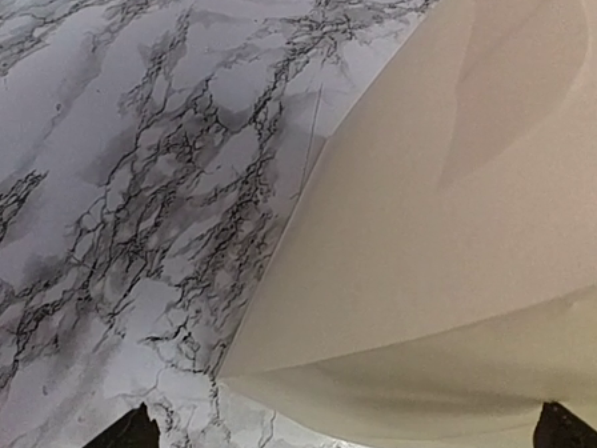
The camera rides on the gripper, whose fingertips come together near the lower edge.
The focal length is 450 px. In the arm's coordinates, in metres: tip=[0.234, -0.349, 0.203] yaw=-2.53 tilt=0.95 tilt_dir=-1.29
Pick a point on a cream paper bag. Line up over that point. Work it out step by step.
Cream paper bag: pixel (524, 230)
Where the gripper would land: (219, 415)
Gap right in the picture ≈ 0.021 m
Gap up in the picture ≈ 0.039 m
Picture right, in the arm's axes = (cos(yaw), sin(yaw)) = (cos(-2.53), sin(-2.53)) = (-0.819, -0.574)
Picture up, in the arm's axes = (-sin(yaw), cos(yaw)) = (0.574, -0.819)
Move = gap right × picture right + gap up × picture up = 0.021 × (-0.819, -0.574) + 0.039 × (0.574, -0.819) = (0.005, -0.044) m
New position = tip + move = (0.234, -0.349) + (0.005, -0.044) = (0.239, -0.393) m
Length of the move = √(0.005² + (-0.044)²) = 0.044 m
Lined up before moving (within 0.02 m)? 0.044 ≥ 0.02, so no
